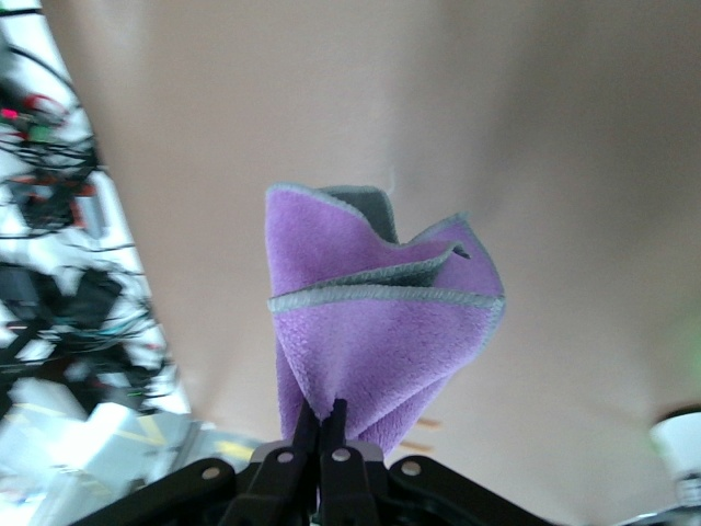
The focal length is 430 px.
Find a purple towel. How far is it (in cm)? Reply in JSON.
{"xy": [378, 318], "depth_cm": 15.3}
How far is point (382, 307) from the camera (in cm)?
15.2
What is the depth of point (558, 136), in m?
0.423
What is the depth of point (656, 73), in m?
0.365
